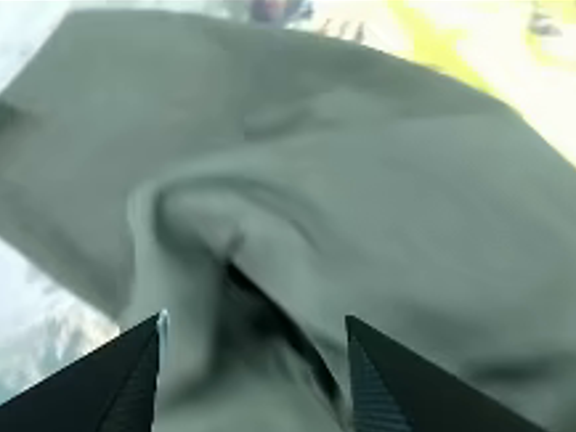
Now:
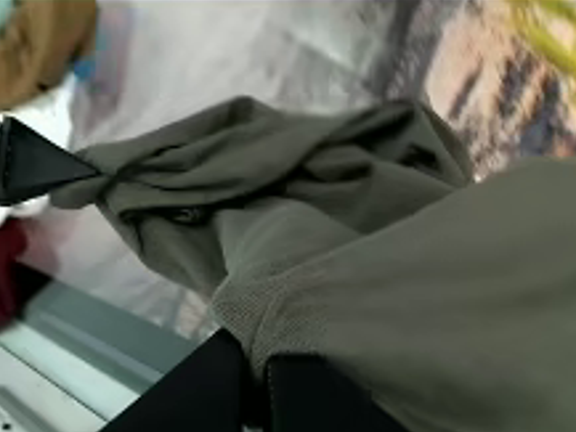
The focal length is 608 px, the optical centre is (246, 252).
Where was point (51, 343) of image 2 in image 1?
out of view
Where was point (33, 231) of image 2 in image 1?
out of view
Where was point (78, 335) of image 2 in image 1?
out of view
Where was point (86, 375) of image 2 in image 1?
out of view
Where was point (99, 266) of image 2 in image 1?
out of view
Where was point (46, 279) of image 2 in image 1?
out of view
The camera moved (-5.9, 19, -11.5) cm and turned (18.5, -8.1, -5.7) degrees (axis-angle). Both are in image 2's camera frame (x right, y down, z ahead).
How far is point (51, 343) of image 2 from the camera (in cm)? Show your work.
Same point in image 1: out of view, so can't triangulate
Depth by eye ≈ 73.1 cm
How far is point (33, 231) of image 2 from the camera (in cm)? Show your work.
Same point in image 1: out of view, so can't triangulate
Depth by eye ≈ 81.4 cm
